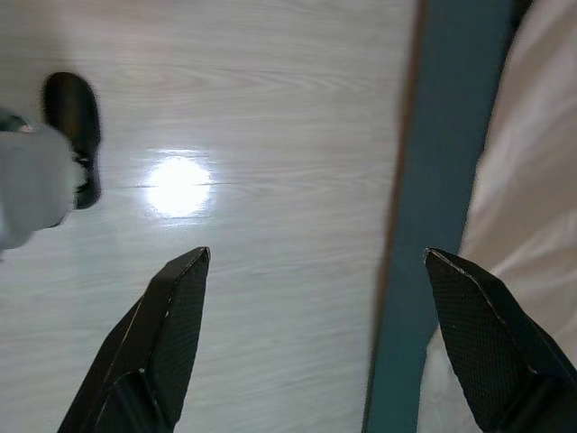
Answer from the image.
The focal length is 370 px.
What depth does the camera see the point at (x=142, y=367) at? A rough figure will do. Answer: roughly 7 centimetres
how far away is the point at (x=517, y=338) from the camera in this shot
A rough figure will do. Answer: roughly 7 centimetres
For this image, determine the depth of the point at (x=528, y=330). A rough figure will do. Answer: roughly 7 centimetres
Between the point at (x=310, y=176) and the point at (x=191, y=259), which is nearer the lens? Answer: the point at (x=191, y=259)
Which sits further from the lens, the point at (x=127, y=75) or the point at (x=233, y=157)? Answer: the point at (x=233, y=157)
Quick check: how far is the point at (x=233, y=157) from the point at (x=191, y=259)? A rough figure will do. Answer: roughly 49 centimetres
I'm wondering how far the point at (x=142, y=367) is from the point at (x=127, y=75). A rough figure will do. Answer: roughly 51 centimetres
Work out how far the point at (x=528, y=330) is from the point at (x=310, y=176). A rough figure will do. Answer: roughly 57 centimetres
